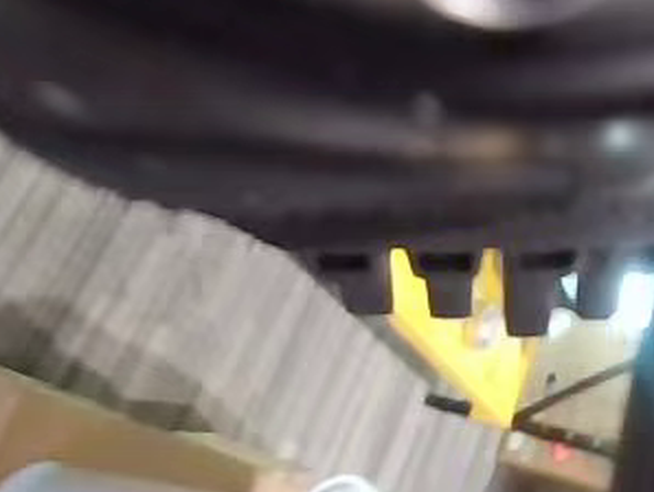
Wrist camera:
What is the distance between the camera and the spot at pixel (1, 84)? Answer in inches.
2.3 in

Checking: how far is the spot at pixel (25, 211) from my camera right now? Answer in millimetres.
863 mm

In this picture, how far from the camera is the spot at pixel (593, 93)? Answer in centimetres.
4.6 cm

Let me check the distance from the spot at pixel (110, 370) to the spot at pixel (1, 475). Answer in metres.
0.349 m

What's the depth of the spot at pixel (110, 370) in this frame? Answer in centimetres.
95.5 cm

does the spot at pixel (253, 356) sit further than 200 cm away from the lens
nope

